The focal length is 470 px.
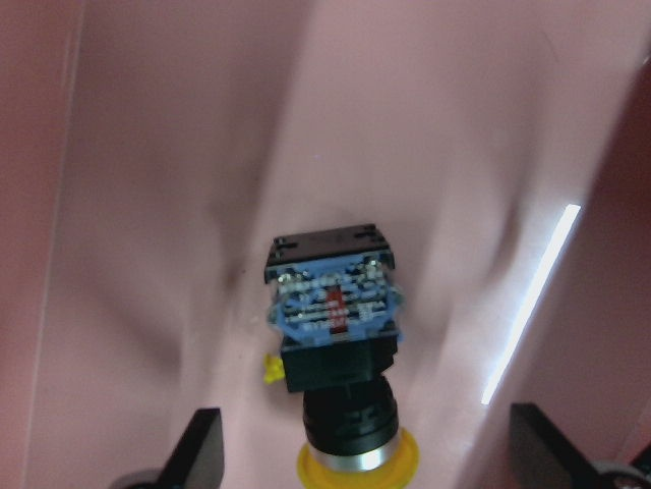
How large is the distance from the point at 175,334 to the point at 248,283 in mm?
30

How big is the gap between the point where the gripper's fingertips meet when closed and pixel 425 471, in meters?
0.042

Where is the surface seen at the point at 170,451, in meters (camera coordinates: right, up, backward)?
(-0.056, -0.073, -0.168)

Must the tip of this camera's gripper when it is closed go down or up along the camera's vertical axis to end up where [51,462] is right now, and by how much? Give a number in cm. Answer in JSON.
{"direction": "down", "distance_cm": 1.9}

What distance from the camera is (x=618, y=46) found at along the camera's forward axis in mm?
137

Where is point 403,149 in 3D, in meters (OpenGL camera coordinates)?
(0.023, 0.029, -0.142)

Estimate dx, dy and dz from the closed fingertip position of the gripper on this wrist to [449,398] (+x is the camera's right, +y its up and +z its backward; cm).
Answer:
(3.2, 0.3, -0.9)

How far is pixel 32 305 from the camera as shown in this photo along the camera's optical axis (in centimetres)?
14.7

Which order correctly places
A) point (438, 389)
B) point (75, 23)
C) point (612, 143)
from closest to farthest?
point (75, 23) < point (612, 143) < point (438, 389)

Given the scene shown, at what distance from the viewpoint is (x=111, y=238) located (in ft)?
0.472

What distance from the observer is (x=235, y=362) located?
0.159m

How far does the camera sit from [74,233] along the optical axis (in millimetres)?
143

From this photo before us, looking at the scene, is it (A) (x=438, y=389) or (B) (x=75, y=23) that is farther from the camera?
(A) (x=438, y=389)

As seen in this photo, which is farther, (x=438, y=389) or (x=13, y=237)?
(x=438, y=389)

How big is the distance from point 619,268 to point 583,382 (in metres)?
0.044

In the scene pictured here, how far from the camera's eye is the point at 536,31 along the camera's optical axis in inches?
5.29

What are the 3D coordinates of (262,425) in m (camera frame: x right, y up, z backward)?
(-0.023, -0.064, -0.168)

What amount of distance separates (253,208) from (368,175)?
0.119 feet

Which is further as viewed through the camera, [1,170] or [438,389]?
[438,389]

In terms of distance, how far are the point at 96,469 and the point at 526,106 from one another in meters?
0.189

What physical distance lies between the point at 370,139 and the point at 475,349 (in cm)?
8.2

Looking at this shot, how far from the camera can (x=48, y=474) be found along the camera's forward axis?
0.168 m

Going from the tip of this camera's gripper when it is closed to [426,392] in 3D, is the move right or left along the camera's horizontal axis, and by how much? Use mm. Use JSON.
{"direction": "right", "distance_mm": 23}

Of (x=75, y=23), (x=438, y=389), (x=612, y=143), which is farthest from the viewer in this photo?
(x=438, y=389)

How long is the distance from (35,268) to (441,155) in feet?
0.423

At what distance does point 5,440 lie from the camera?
6.36 inches

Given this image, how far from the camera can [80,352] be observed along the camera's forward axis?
0.155 meters
